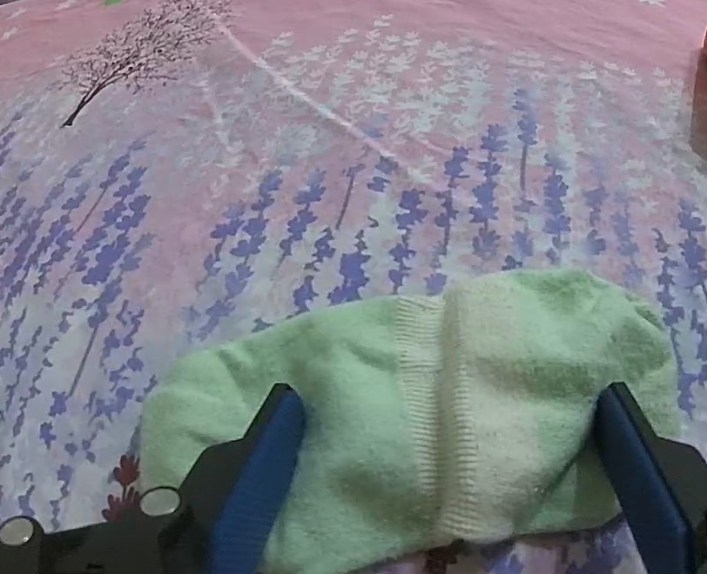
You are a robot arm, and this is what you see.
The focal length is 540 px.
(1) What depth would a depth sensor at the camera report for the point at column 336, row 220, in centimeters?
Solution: 16.8 centimetres
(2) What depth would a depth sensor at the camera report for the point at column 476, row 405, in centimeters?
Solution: 10.8 centimetres
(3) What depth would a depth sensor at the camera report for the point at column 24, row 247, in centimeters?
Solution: 18.3 centimetres
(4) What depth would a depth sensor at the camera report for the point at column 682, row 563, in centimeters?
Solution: 5.8 centimetres
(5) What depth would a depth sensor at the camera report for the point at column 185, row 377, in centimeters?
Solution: 13.2 centimetres
